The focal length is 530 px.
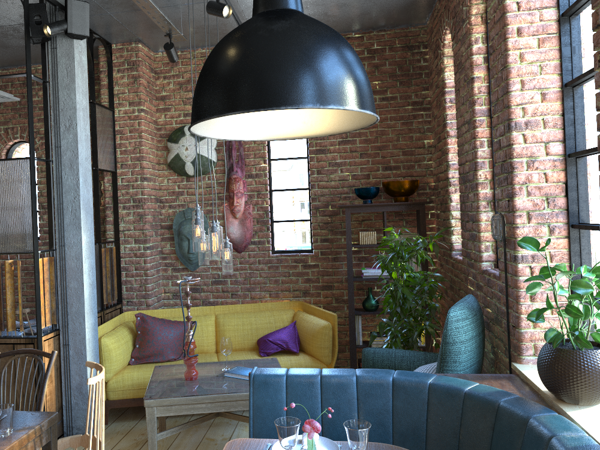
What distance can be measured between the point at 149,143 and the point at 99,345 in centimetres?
198

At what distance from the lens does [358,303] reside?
16.9 ft

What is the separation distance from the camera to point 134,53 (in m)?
4.90

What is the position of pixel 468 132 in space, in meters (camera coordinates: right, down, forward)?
(1.11, -0.62, 3.62)

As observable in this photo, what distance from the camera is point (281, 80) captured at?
123cm

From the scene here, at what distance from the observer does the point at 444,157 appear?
14.5 ft

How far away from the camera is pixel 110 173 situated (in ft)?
16.2

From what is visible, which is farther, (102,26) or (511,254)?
(102,26)

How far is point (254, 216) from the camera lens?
5.19 meters

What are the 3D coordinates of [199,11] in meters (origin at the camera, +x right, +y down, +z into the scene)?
(-0.84, -1.77, 4.29)

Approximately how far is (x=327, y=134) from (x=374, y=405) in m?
1.46

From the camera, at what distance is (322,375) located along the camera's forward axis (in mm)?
2636

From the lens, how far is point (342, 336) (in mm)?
5156

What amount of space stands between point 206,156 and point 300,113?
3.52 metres

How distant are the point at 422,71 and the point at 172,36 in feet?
7.62

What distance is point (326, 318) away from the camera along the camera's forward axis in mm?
4632

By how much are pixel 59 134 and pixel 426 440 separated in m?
3.15

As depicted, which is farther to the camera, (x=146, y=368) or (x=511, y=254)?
(x=146, y=368)

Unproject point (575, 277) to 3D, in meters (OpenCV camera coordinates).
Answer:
(1.33, 0.25, 2.70)

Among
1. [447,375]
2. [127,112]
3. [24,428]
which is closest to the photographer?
[24,428]

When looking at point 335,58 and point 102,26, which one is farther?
point 102,26

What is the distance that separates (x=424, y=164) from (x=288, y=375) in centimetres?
299

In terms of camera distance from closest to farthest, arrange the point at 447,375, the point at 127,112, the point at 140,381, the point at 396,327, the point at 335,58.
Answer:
the point at 335,58, the point at 447,375, the point at 396,327, the point at 140,381, the point at 127,112
